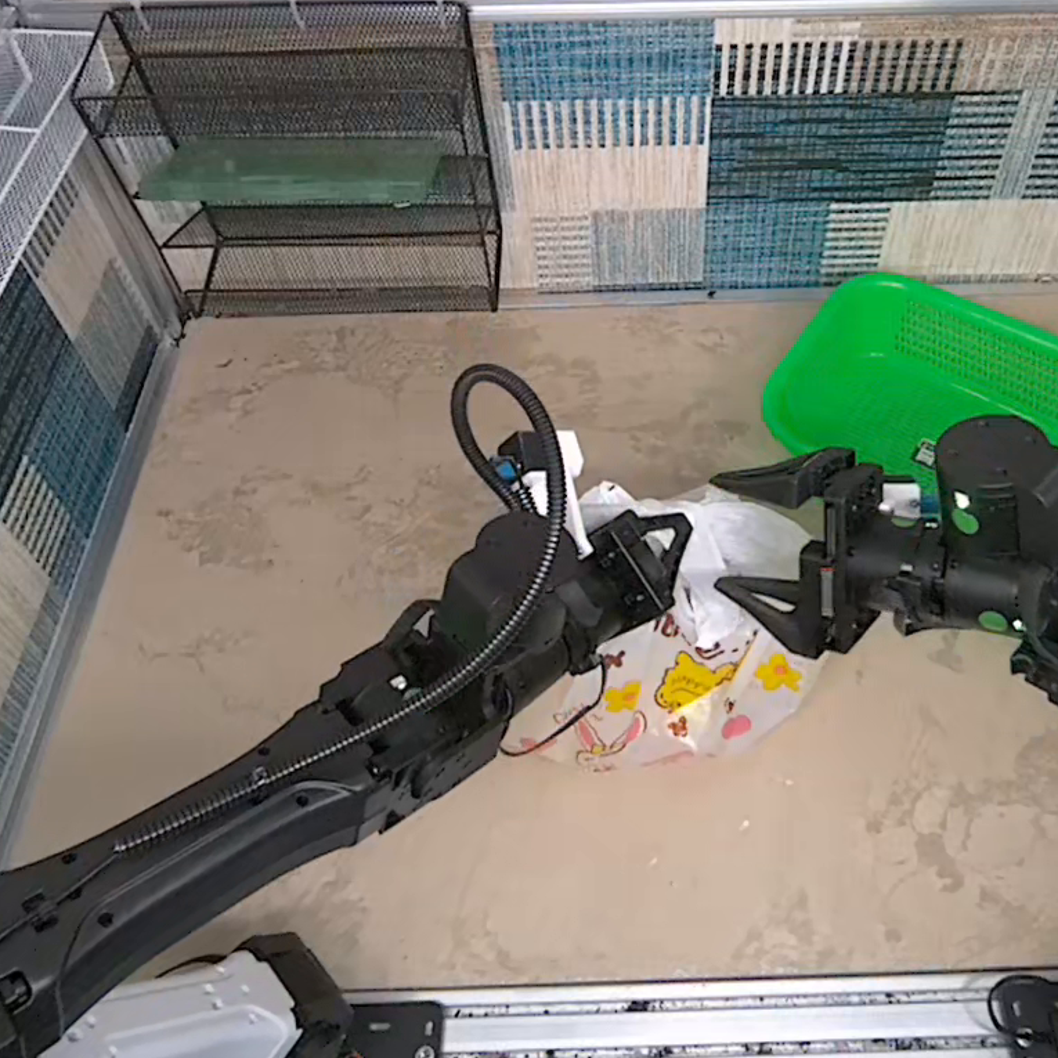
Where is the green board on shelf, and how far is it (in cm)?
(246, 170), 100.1 cm
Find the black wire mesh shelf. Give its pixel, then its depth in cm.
(296, 155), 109.1 cm
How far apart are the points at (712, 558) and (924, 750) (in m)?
0.31
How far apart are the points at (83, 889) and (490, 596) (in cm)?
21.5
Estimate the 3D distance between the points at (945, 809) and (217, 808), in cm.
60.7
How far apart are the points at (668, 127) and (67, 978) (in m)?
0.90
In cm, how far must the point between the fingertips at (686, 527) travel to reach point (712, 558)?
2.9
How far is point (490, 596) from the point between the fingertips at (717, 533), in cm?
18.8
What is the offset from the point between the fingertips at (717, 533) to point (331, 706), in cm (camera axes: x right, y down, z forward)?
-21.3, 7.4, -13.0
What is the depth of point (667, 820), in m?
0.86
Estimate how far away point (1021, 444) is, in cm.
53.2
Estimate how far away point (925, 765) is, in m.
0.89
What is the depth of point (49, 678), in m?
1.00
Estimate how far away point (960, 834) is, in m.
0.85
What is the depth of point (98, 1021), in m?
0.52
